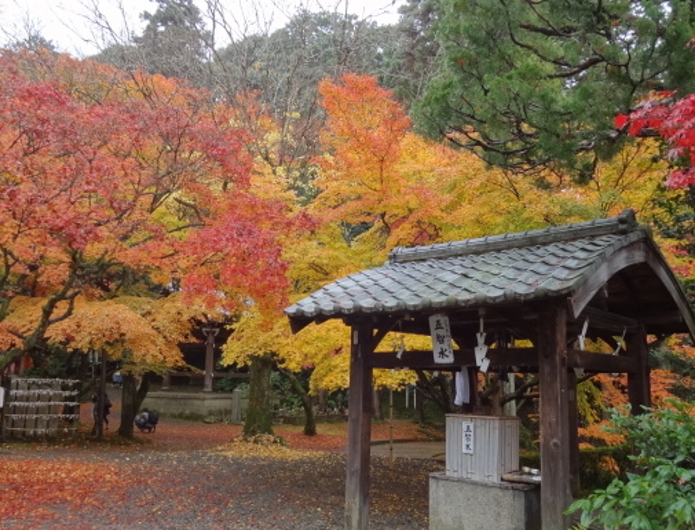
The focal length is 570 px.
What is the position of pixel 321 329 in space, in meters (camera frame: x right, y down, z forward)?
(-0.48, 1.21, 10.67)

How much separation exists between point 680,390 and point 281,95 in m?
14.1

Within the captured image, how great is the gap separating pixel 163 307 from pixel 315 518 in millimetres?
7412

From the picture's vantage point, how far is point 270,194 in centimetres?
1204

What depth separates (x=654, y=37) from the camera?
23.3ft

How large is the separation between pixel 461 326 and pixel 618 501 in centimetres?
450

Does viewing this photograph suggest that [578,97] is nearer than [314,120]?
Yes

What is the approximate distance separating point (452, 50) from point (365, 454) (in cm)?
585

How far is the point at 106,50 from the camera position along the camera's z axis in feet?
61.1

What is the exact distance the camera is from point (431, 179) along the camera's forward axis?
9993 millimetres

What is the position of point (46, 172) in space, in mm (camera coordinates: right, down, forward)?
(-4923, -1503, 9531)

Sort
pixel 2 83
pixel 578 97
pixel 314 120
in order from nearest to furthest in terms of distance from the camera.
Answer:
1. pixel 578 97
2. pixel 2 83
3. pixel 314 120

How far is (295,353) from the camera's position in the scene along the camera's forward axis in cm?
1341

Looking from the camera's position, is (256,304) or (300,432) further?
(300,432)

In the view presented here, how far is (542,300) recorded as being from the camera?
17.9ft

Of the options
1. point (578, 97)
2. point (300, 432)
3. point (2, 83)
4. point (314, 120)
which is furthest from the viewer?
point (300, 432)

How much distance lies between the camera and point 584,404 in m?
11.3

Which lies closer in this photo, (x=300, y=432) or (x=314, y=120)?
(x=314, y=120)

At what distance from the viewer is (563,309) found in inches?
217

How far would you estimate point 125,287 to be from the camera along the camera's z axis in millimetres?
15428

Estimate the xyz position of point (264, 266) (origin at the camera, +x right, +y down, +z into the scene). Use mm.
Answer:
(-1515, 29, 10598)

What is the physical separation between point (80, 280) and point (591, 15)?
32.3 feet

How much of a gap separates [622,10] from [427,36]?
51.0 ft
